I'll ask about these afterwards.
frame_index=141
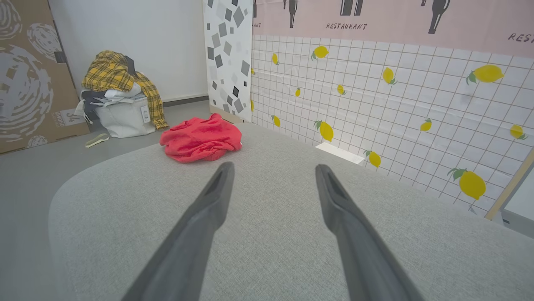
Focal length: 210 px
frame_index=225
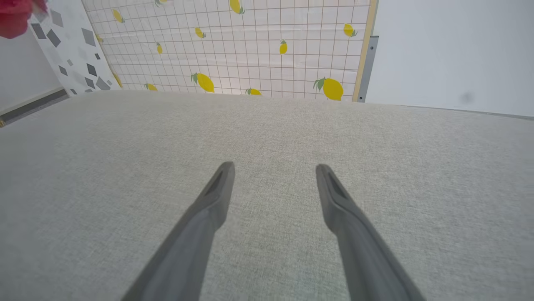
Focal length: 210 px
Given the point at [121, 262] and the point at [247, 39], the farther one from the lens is the point at [247, 39].
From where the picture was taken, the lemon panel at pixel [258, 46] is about 31.9 in away.
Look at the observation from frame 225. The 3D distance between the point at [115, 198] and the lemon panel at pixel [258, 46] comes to 30.3 in.
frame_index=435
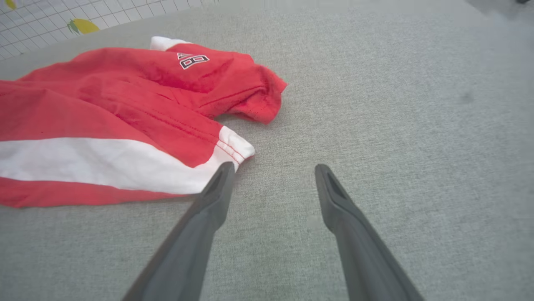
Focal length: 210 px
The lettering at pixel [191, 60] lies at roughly 7.2 in from the camera.
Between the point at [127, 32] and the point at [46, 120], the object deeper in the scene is the point at [127, 32].
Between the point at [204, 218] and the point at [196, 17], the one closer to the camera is the point at [204, 218].
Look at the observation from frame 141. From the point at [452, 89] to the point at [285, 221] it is 29.0 in.
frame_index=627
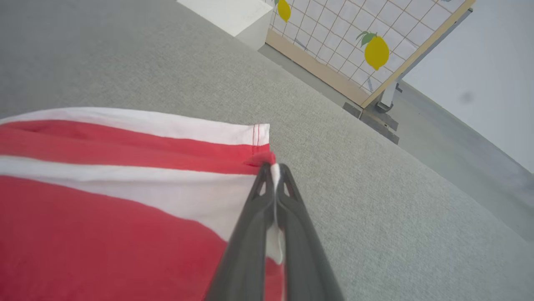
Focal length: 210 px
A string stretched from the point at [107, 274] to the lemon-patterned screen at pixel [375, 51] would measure 29.7 in.
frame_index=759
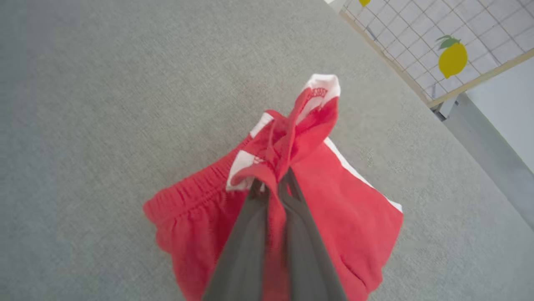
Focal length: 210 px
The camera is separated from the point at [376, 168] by 8.4 in.
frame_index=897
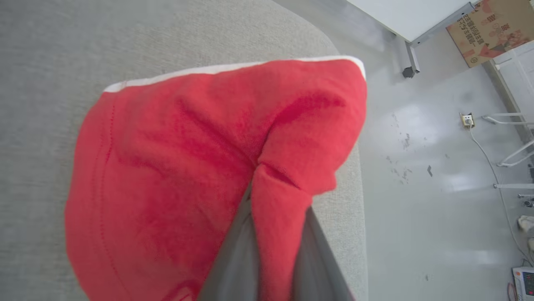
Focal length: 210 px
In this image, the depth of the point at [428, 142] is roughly 38.6 in.
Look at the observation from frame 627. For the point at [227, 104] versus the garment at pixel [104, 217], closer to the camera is the garment at pixel [104, 217].
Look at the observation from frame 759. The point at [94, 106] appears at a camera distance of 6.5 in.
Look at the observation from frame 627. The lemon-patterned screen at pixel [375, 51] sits 24.3 in from the camera.
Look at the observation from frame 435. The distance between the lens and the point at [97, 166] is 6.3 in.
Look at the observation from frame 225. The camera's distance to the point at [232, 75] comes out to 36.1 in.
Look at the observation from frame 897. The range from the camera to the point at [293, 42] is 10.5 in.
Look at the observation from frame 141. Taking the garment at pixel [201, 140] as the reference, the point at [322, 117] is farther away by 23.6 in.
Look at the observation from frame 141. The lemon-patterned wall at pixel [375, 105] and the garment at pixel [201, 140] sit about 28.5 in from each other.
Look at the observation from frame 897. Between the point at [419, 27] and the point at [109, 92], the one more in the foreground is the point at [109, 92].
